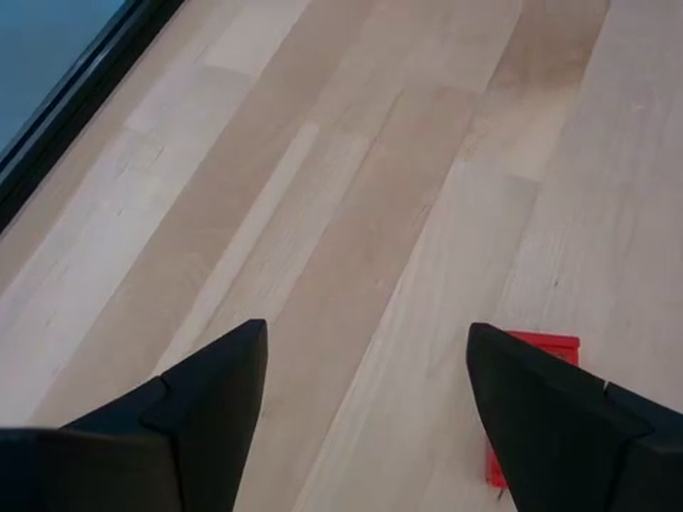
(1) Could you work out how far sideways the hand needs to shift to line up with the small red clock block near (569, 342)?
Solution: Best guess: 9.4 centimeters to the right.
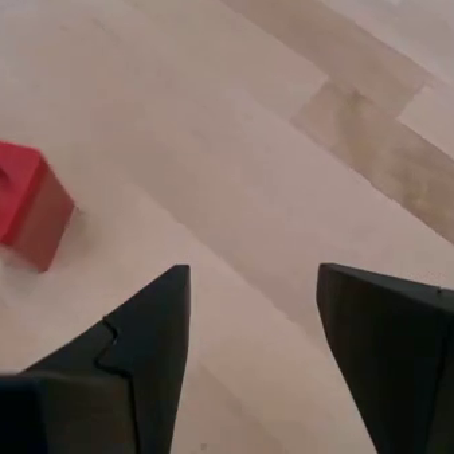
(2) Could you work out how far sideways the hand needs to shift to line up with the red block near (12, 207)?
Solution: Best guess: 10.1 centimeters to the left.
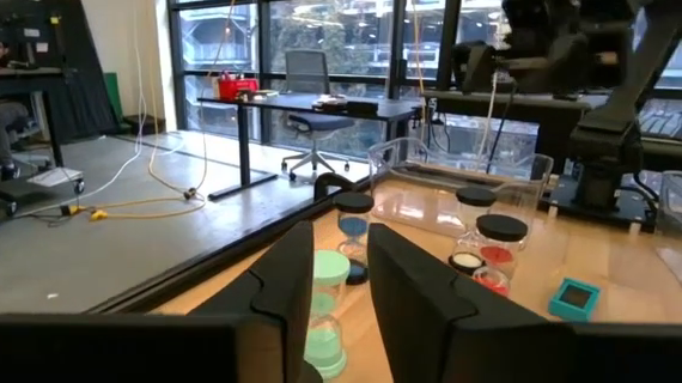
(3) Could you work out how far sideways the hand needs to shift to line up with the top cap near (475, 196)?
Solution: Best guess: 18.9 centimeters to the right.
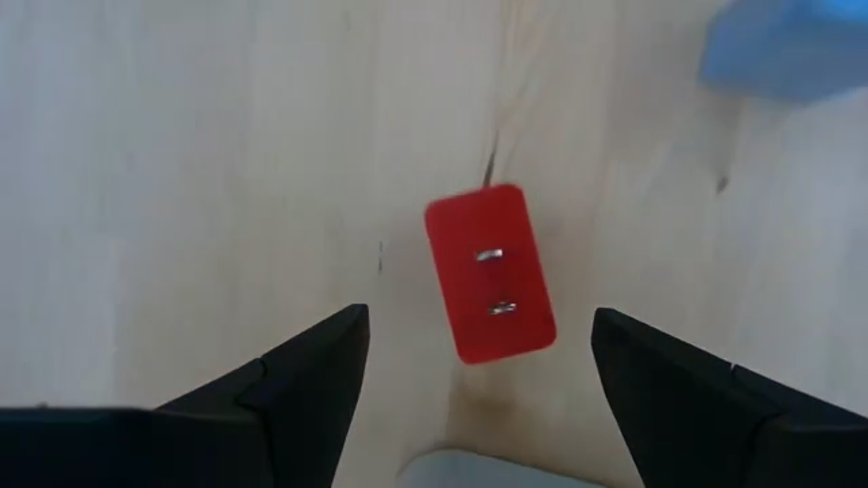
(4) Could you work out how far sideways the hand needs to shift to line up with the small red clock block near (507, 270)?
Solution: Best guess: 1.0 centimeters to the right.
